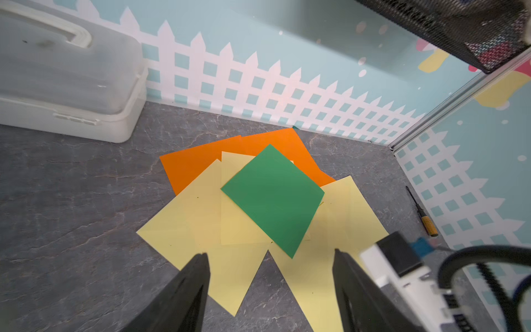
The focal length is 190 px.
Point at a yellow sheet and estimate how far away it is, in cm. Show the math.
Pixel: (181, 232)
Opposite edges: (177, 195), (252, 278)
Apparent span = √((252 - 177)² + (278 - 195)²) = 112 px
True span ≈ 19.4 cm
Distance from the camera = focal length · true span / apparent span = 190 · 19.4 / 112 = 32.9 cm
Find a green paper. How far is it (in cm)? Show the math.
Pixel: (271, 190)
Opposite edges: (246, 165), (308, 226)
Apparent span = √((308 - 246)² + (226 - 165)²) = 87 px
True span ≈ 19.3 cm
Distance from the camera = focal length · true span / apparent span = 190 · 19.3 / 87 = 42.1 cm
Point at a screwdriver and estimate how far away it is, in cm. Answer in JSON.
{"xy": [428, 224], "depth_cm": 55.8}
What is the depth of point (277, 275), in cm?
33.5
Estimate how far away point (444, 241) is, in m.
0.57
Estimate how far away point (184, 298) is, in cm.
7.2
